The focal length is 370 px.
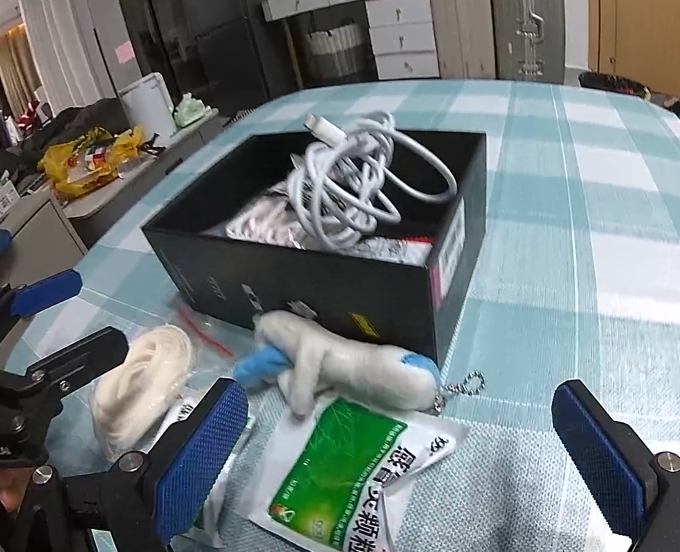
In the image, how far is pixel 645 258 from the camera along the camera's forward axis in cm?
19.1

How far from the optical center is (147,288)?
0.30 metres

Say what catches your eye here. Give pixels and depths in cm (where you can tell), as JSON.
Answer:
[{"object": "coiled white cable", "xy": [359, 183]}, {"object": "black box", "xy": [323, 279], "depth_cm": 15.8}]

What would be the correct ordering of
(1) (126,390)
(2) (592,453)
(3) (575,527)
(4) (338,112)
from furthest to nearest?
(4) (338,112), (1) (126,390), (3) (575,527), (2) (592,453)

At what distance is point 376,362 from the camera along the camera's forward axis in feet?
0.51

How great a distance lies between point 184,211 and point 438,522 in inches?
9.24

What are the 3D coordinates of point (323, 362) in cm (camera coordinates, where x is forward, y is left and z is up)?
(16.7, 0.8, -3.9)

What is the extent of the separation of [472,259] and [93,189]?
1166 mm

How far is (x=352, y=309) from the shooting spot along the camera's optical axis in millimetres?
163

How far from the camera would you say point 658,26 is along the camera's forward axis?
47.21 inches

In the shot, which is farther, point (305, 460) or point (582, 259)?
point (582, 259)

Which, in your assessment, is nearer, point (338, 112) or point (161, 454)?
point (161, 454)

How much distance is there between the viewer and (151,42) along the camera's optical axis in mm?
2477

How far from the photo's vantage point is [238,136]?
0.55 metres

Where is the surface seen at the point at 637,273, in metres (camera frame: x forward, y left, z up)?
(0.185, -0.192, 0.002)

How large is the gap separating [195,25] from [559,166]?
281.4cm

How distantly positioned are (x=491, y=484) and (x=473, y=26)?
205.6 centimetres

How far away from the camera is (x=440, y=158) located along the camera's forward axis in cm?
22.3
